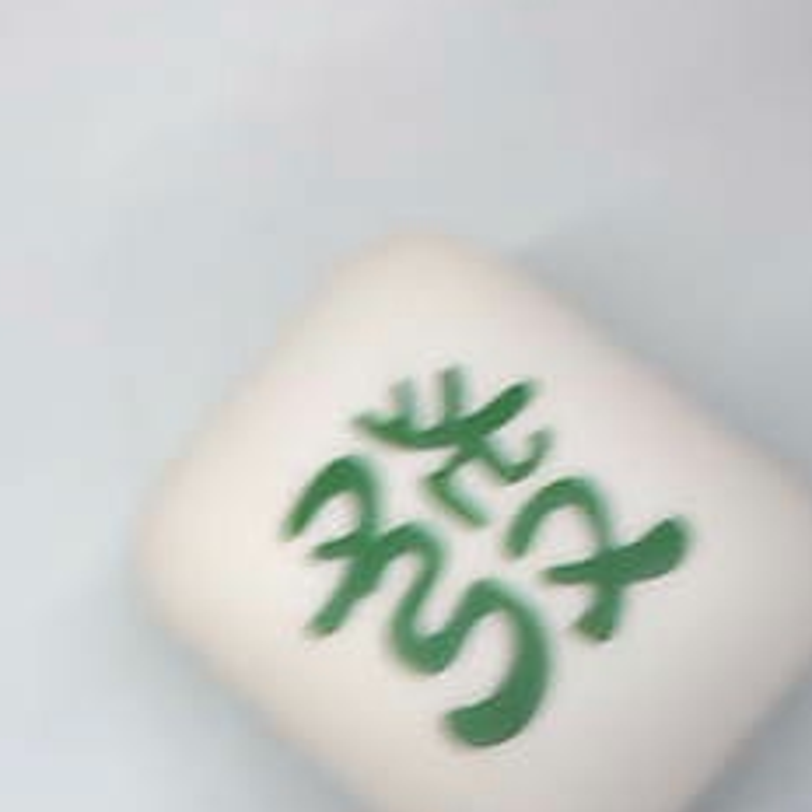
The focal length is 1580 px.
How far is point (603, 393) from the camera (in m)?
0.248
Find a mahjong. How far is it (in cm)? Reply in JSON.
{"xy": [488, 568], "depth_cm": 24.2}
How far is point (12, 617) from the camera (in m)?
0.317
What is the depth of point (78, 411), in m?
0.324
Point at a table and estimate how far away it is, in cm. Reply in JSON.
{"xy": [36, 40], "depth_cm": 34.5}
